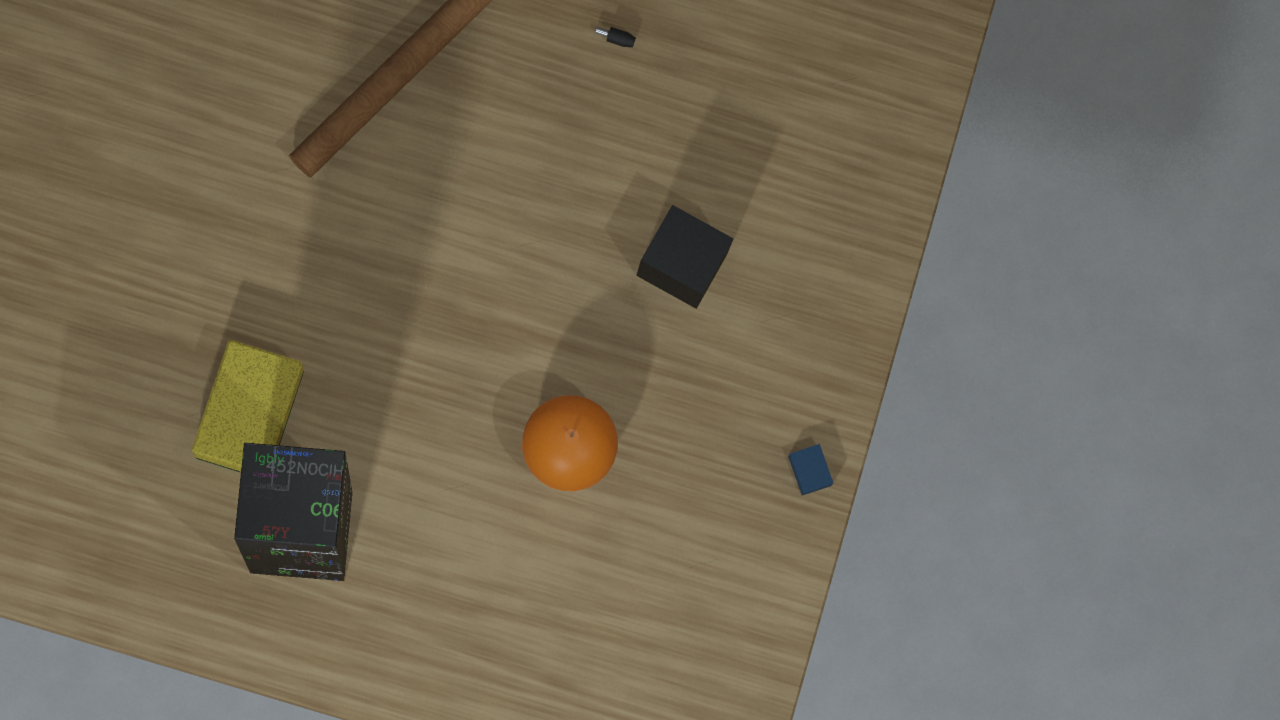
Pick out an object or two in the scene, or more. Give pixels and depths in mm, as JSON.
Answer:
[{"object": "block", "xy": [810, 469], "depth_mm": 2466}]

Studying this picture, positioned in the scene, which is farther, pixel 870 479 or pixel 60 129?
pixel 870 479

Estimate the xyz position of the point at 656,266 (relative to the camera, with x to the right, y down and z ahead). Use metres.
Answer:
(0.013, -0.072, 2.446)

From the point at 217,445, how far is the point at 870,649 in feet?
3.128

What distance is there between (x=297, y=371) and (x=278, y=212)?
0.137 metres

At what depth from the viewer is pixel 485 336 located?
2.484 m

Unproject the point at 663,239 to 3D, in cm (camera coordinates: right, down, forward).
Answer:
(1.8, -9.2, 245.0)

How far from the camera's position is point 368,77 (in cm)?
250.3

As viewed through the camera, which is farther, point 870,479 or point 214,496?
point 870,479

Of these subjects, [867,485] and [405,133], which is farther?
[867,485]

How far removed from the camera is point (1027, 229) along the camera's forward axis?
3261 mm

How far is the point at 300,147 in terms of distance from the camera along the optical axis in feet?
8.138

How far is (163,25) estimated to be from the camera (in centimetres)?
251.5

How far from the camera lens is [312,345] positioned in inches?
97.41

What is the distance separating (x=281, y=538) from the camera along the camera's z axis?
2244 millimetres

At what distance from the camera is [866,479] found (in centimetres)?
320.1

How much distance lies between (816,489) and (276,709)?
854 millimetres

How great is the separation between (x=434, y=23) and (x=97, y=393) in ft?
1.276
